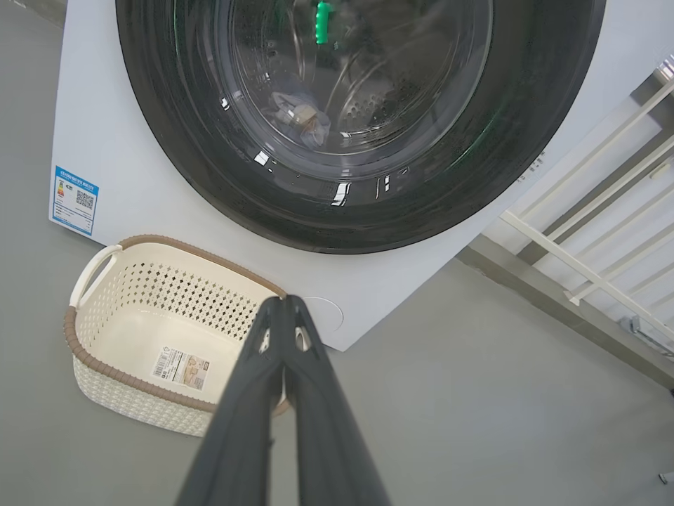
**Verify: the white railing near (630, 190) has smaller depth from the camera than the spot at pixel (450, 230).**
no

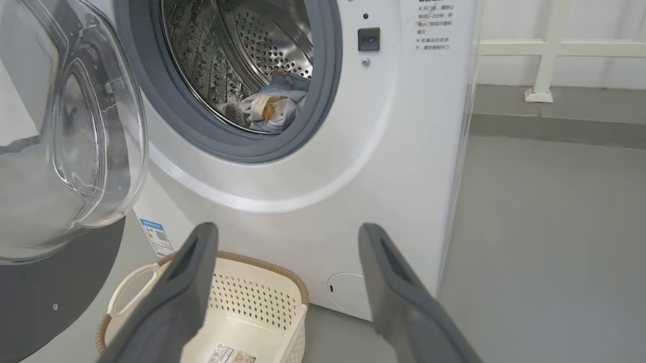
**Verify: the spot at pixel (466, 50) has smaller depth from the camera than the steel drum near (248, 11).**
yes

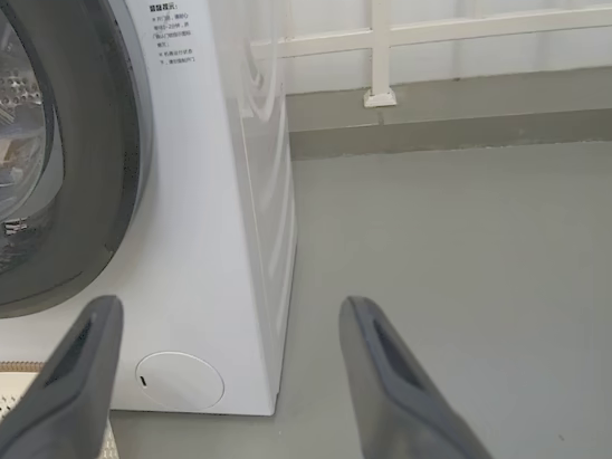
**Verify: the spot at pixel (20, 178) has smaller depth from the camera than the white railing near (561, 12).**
yes

